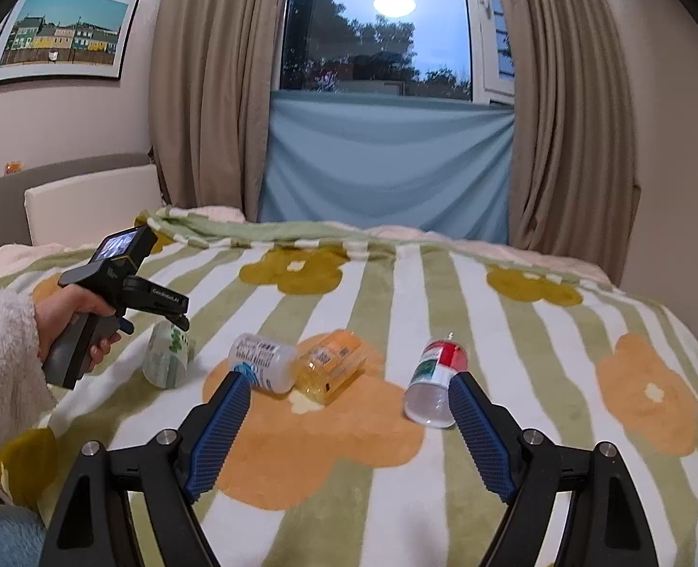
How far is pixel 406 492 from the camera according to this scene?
21.1 centimetres

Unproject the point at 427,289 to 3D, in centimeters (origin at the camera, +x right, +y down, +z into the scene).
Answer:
(16.0, 1.2, 58.2)

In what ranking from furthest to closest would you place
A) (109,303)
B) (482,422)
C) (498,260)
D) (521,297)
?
1. (498,260)
2. (521,297)
3. (109,303)
4. (482,422)

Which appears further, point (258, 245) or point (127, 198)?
point (127, 198)

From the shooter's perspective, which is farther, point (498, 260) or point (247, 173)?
point (247, 173)

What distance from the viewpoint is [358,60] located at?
1026mm

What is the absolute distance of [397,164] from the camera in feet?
3.729

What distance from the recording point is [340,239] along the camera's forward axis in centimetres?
76.4

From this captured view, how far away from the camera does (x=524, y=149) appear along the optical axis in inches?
35.08

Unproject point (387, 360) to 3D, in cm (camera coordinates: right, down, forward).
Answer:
(5.5, 10.8, 40.3)

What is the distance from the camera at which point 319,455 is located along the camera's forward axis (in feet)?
0.830

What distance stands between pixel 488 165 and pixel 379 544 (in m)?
1.281

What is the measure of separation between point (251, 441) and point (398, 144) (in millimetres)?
1160

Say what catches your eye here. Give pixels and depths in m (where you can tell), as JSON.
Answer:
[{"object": "blanket", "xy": [490, 306], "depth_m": 0.506}, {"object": "orange cup", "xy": [332, 366], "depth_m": 0.325}, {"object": "blue logo", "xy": [246, 368]}]

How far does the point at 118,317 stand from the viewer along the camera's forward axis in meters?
0.250

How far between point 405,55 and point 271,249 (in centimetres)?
104.4

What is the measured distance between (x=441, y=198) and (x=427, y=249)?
525mm

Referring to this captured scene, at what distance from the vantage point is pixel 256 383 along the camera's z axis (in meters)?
0.326
